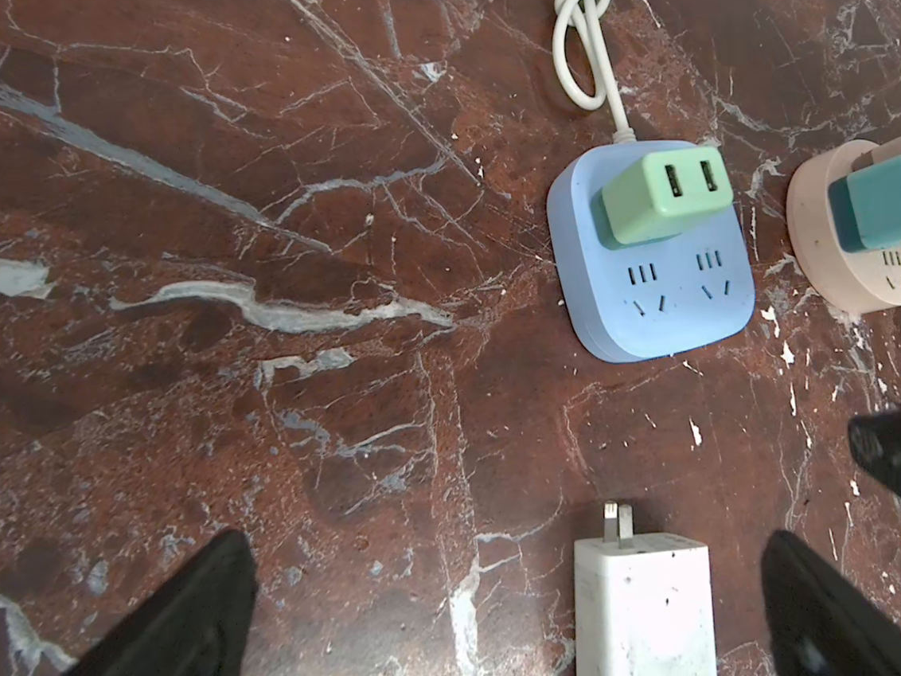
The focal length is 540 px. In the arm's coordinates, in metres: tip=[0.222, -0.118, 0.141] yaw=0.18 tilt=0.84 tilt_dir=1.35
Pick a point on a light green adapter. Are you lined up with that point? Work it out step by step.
Light green adapter: at (668, 190)
Spot straight below the gripper: (374, 494)
Gap right in the picture ≈ 0.092 m
Gap up in the picture ≈ 0.105 m
Picture right, in the arm's axes = (cos(yaw), sin(yaw)) = (cos(0.18), sin(0.18)) = (0.984, 0.179)
Picture up, in the arm's axes = (-sin(yaw), cos(yaw)) = (-0.179, 0.984)
Move = gap right × picture right + gap up × picture up = 0.092 × (0.984, 0.179) + 0.105 × (-0.179, 0.984) = (0.072, 0.120) m
Target = tip + move = (0.222, -0.118) + (0.072, 0.120) = (0.294, 0.002) m
Distance to move = √(0.072² + 0.120²) = 0.140 m
Lined up (within 0.02 m)? 0.140 ≥ 0.02, so no
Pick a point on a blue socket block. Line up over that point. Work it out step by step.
Blue socket block: at (886, 200)
Spot straight below the gripper: (374, 494)
Gap right in the picture ≈ 0.251 m
Gap up in the picture ≈ 0.131 m
Picture right, in the arm's axes = (cos(yaw), sin(yaw)) = (cos(0.18), sin(0.18)) = (0.984, 0.179)
Picture up, in the arm's axes = (-sin(yaw), cos(yaw)) = (-0.179, 0.984)
Move = gap right × picture right + gap up × picture up = 0.251 × (0.984, 0.179) + 0.131 × (-0.179, 0.984) = (0.224, 0.174) m
Target = tip + move = (0.222, -0.118) + (0.224, 0.174) = (0.446, 0.056) m
Distance to move = √(0.224² + 0.174²) = 0.284 m
Lined up already (within 0.02 m)? 0.284 ≥ 0.02, so no
